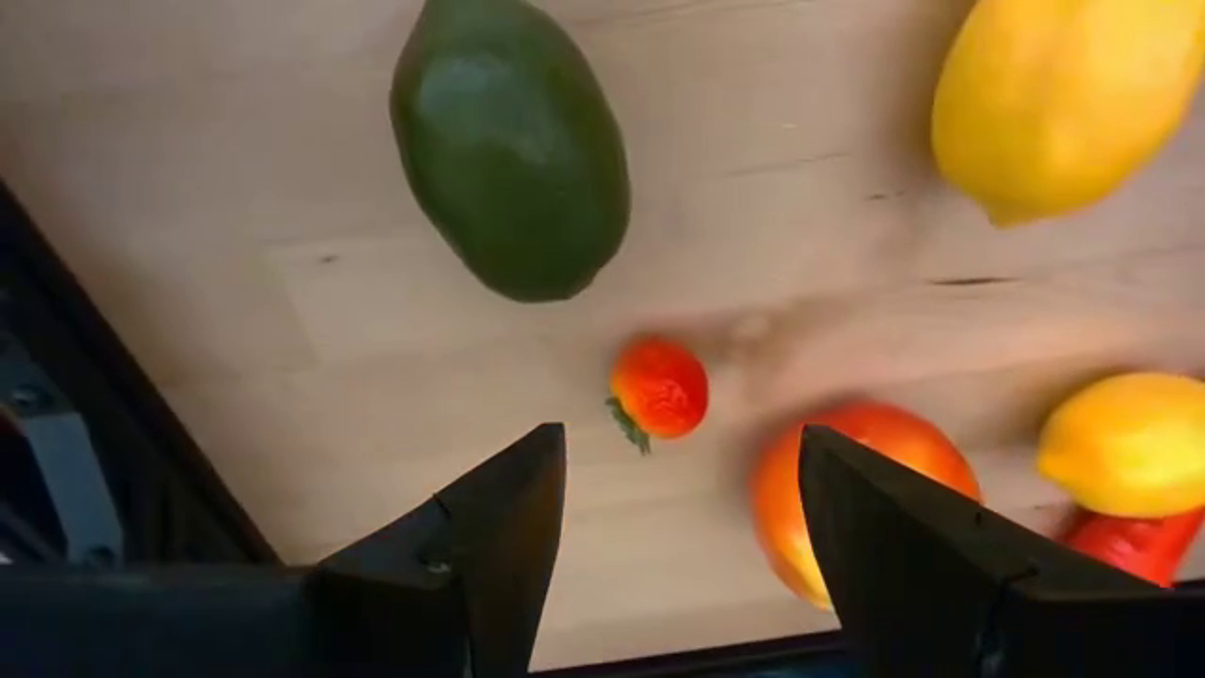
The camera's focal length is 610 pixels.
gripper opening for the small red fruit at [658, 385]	1.4in
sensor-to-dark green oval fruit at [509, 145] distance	5.0in
